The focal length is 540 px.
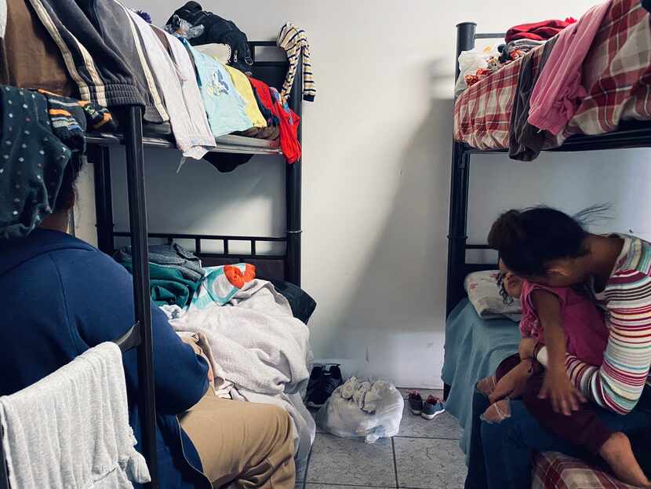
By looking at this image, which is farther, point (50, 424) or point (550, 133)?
point (550, 133)

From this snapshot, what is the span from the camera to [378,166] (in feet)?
8.19

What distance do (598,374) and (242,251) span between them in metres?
1.74

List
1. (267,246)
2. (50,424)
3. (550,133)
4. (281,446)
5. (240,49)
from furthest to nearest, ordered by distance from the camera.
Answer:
1. (267,246)
2. (240,49)
3. (281,446)
4. (550,133)
5. (50,424)

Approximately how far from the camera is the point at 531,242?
1.29 m

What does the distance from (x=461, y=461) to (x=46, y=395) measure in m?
1.70

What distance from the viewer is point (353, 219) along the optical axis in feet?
8.38

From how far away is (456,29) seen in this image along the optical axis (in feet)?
7.66

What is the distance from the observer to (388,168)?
8.18 feet

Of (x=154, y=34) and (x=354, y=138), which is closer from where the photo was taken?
(x=154, y=34)

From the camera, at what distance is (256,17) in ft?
7.95

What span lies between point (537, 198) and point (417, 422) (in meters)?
1.14

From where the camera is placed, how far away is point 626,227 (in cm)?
243

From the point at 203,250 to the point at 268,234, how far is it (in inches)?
13.2

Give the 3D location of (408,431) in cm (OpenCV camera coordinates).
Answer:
(35, 78, 225)

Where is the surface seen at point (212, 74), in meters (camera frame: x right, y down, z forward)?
(-0.33, -0.50, 1.58)

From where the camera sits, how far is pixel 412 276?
2.58 m

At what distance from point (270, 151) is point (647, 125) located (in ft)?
4.77

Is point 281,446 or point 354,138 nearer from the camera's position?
point 281,446

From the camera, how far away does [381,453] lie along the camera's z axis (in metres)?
2.09

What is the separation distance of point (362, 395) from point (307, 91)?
4.36ft

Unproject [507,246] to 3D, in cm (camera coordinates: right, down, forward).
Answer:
(45, 1, 133)

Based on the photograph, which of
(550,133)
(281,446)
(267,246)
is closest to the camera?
(550,133)
